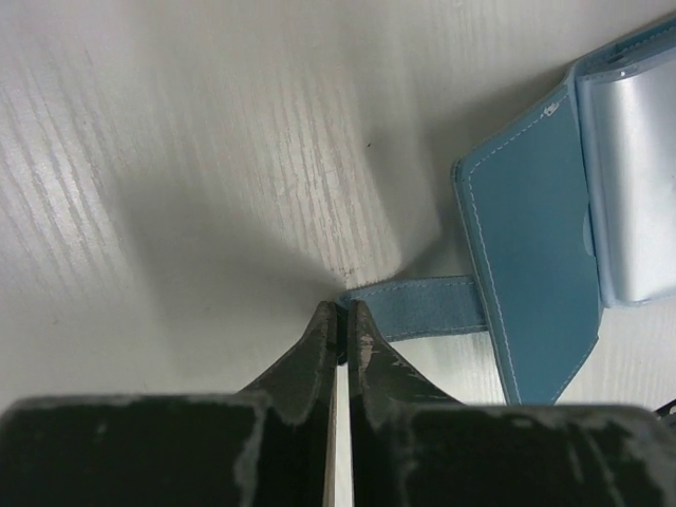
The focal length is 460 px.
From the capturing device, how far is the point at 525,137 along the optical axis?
0.139 meters

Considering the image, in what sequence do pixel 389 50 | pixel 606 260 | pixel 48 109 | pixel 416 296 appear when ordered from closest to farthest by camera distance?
pixel 48 109 → pixel 389 50 → pixel 416 296 → pixel 606 260

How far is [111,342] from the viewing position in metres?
0.130

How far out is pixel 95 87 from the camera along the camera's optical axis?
0.111 m

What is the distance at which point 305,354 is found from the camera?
9.9 cm

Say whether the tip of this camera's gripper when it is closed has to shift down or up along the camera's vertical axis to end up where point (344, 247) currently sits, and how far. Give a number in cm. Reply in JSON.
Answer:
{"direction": "up", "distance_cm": 2.1}

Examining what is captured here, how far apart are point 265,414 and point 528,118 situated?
0.133 meters

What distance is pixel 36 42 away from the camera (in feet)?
0.343

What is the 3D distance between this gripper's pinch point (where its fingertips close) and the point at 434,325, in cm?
3.5

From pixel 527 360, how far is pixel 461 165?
2.86 inches

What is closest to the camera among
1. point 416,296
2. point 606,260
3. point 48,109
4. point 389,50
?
point 48,109

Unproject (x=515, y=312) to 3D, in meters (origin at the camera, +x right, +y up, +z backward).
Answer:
(0.057, -0.019, -0.144)

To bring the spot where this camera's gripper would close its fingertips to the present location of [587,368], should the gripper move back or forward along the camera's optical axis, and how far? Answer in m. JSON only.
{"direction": "forward", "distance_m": 0.062}

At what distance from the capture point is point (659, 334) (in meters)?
0.224

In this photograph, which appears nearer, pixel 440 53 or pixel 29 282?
pixel 29 282

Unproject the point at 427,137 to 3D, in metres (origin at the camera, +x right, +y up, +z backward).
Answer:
(0.029, 0.037, -0.146)

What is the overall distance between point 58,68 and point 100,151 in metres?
0.020

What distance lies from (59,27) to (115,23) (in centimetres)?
1.2

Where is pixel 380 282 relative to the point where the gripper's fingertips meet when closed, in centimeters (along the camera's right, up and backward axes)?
(1.3, 0.9, -0.7)

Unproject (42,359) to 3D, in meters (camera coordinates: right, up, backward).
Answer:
(-0.080, -0.029, -0.125)

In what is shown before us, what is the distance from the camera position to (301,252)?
143mm

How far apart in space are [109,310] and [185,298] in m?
0.020

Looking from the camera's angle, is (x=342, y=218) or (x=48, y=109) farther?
(x=342, y=218)

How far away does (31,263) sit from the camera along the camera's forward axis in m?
0.117

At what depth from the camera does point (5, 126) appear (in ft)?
0.351

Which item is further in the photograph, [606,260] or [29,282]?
[606,260]
